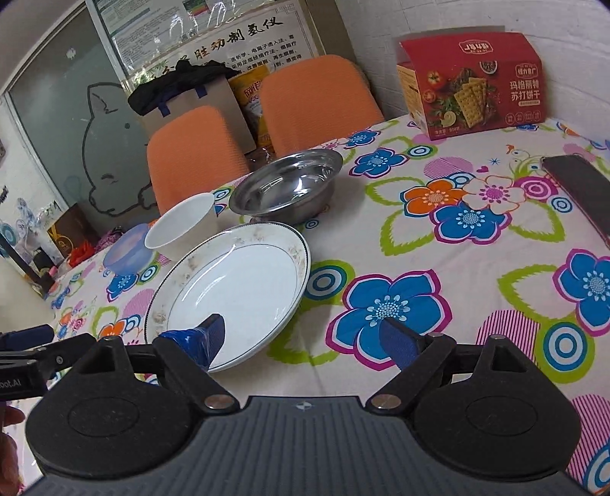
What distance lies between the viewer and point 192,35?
0.966m

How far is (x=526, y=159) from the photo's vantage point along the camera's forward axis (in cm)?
26.2

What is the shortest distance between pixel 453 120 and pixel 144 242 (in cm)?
46.7

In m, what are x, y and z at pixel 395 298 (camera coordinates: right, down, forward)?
(0.067, 0.037, 0.205)

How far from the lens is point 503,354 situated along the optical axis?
7.2 cm

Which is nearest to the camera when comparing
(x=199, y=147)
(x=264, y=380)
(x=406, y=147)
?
(x=264, y=380)

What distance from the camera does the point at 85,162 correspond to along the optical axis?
1245 mm

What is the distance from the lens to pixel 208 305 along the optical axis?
273 mm

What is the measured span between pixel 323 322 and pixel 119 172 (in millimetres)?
1630

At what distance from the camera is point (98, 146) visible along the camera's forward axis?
1218 millimetres

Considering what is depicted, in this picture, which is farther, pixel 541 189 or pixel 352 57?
pixel 352 57

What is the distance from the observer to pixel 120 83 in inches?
40.12

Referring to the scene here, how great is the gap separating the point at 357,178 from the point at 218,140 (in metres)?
0.636

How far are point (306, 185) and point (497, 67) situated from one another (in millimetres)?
337

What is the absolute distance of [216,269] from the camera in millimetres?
302

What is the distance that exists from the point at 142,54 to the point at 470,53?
139.2 centimetres

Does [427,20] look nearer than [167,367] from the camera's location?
No

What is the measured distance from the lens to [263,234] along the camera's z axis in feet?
0.963

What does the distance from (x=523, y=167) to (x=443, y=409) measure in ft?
1.096

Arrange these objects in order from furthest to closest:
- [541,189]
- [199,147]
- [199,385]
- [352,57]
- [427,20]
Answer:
[352,57]
[199,147]
[427,20]
[541,189]
[199,385]

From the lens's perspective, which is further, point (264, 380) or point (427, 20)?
point (427, 20)

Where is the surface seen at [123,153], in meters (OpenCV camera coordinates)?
(-1.006, -0.529, 1.282)

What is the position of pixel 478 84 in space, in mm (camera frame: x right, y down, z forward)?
(247, -234, 299)
